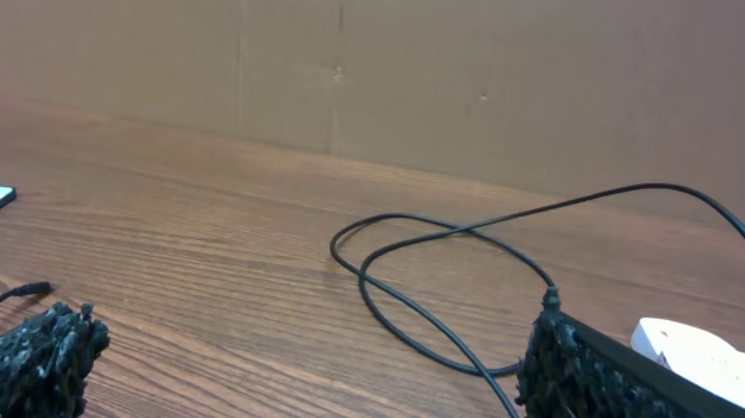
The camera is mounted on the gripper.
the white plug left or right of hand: Right
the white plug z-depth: 26cm
